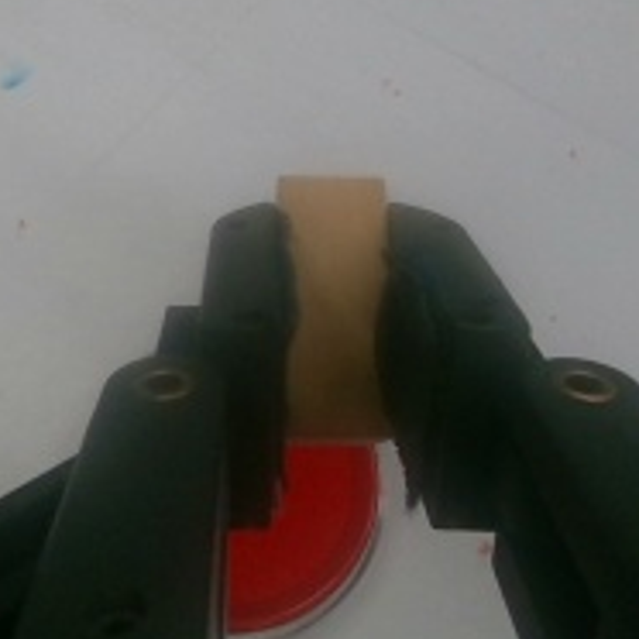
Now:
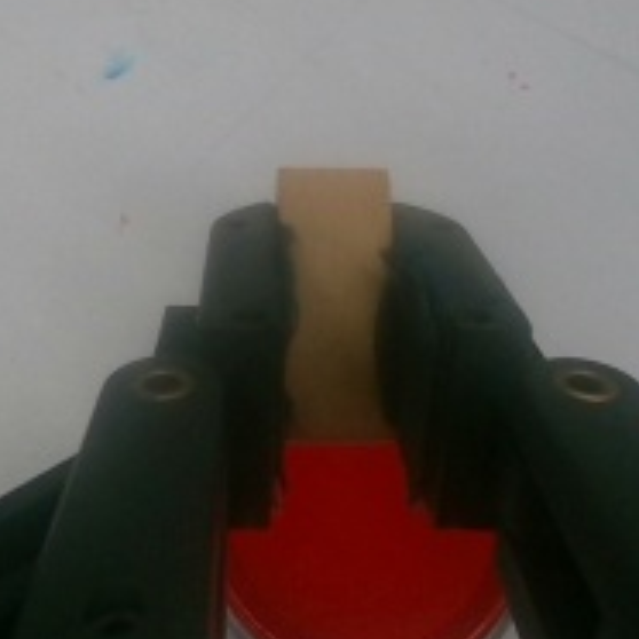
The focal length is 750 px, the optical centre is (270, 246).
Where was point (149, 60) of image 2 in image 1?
[47, 69]
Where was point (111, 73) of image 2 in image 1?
[10, 83]
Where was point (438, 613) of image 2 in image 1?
[302, 567]
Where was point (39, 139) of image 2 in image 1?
out of view
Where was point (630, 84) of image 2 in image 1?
[493, 89]
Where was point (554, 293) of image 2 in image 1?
hidden
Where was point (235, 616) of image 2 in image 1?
hidden
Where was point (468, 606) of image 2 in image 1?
[329, 560]
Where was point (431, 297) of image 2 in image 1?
on the gripper
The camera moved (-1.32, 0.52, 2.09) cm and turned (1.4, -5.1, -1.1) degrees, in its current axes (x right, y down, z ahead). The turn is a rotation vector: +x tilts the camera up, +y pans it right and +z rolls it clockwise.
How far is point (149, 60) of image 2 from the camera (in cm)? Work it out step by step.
In image 1: (47, 69)
Lens distortion: small
Corrected for the turn = (47, 69) rotated by (-1.4, 5.1, 1.1) degrees = (122, 88)
Shift in y = 88 - 60 = 28 px
Pixels from centre = 88 - 246 = -158 px
Depth = (focal length · move down - pixels from centre · move ahead) / shift = (750 · 0.52 - (-158) · 2.09) / 28 = (390 - (-330.22)) / 28 = 720.22 / 28 = 25.7 cm
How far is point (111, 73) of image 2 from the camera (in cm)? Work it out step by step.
In image 1: (10, 83)
Lens distortion: small
Corrected for the turn = (10, 83) rotated by (-1.4, 5.1, 1.1) degrees = (87, 102)
Shift in y = 102 - 73 = 29 px
Pixels from centre = 102 - 246 = -144 px
Depth = (focal length · move down - pixels from centre · move ahead) / shift = (750 · 0.52 - (-144) · 2.09) / 29 = (390 - (-300.96)) / 29 = 690.96 / 29 = 23.8 cm
